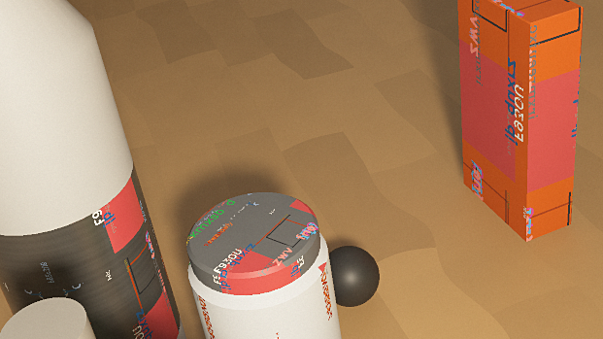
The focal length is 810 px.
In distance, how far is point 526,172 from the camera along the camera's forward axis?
536 mm

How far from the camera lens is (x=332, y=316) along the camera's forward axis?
440 mm

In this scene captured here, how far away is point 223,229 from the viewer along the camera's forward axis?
1.395 ft

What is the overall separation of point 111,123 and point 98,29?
624mm

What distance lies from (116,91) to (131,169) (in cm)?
43.9

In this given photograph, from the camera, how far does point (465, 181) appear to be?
0.629 meters

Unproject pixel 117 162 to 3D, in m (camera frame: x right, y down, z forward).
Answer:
(-0.092, -0.003, 0.407)

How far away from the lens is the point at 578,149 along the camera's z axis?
65.1 centimetres

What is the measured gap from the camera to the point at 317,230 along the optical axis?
417 millimetres

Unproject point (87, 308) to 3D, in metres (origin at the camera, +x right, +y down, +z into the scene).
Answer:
(-0.111, 0.072, 0.422)

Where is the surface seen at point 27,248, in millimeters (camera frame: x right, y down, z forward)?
(-134, 38, 396)

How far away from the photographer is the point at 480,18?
1.730ft

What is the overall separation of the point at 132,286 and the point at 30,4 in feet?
0.520

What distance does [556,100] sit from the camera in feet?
1.685

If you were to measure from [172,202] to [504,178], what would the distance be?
0.267 meters

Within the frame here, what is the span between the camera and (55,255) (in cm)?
40.0

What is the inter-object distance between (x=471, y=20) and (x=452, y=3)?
38.4 cm
